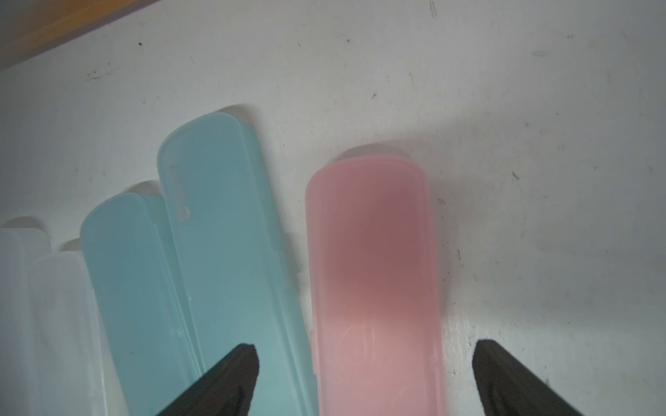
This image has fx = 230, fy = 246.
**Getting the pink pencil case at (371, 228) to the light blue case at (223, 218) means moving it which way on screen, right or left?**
left

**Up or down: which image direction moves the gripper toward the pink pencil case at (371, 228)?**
up

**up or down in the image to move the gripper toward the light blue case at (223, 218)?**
up

